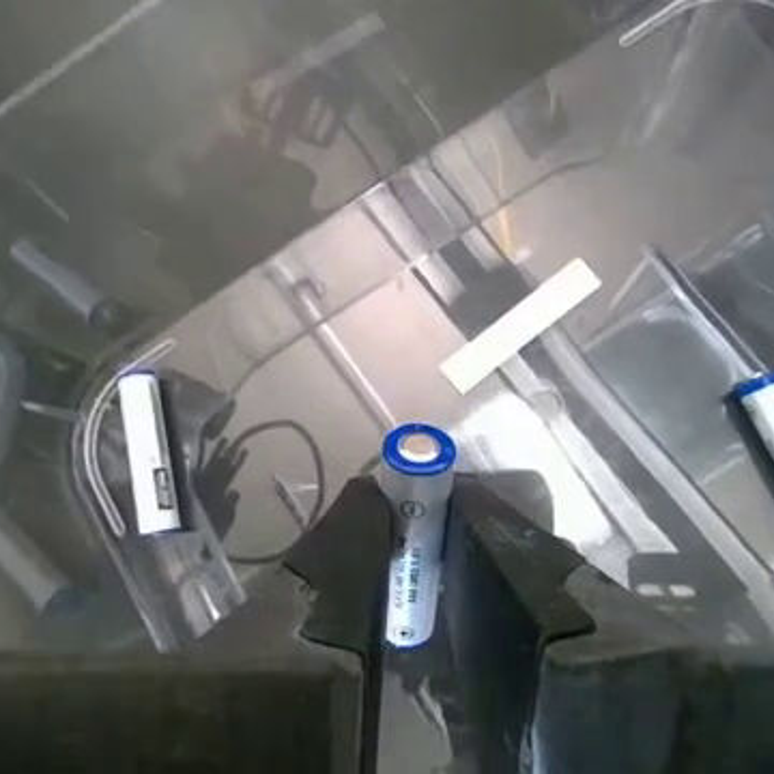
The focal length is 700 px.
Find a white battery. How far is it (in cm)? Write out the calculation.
Position in the image: (411, 564)
Edge pixels: (419, 422), (419, 646)
Apparent span = 646 − 422 = 224 px
Actual span ≈ 3.5 cm
Distance = focal length × actual span / apparent span = 700 × 3.5 / 224 = 10.9 cm
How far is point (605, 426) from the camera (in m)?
0.17
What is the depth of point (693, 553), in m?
0.16
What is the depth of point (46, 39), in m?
0.24
